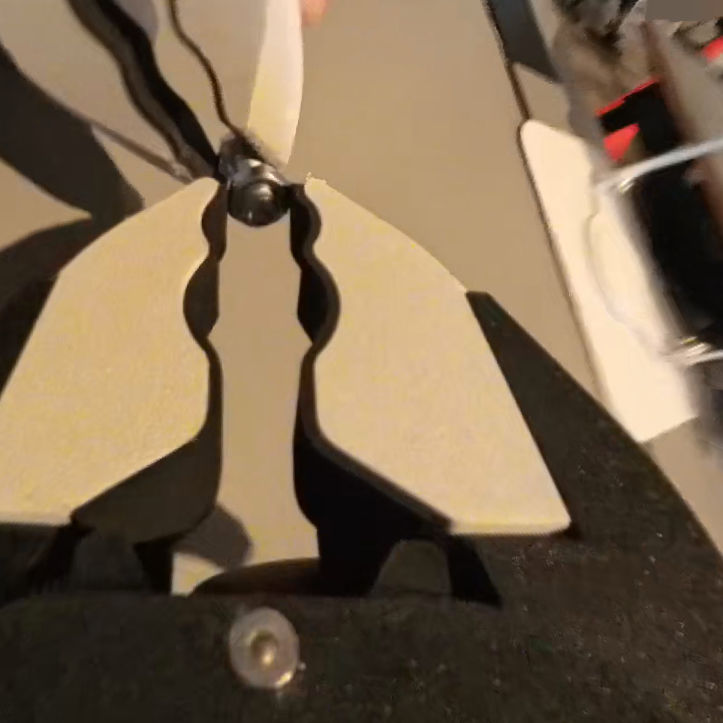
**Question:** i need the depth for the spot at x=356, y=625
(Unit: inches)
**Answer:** 2.2 in

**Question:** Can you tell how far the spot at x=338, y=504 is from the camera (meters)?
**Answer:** 0.078 m

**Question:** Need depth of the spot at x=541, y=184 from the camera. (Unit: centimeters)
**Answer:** 42.9 cm

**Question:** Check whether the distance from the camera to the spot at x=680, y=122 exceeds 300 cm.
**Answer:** no

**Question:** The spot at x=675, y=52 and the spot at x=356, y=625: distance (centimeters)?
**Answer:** 195.8 cm

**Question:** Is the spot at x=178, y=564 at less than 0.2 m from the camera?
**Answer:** yes

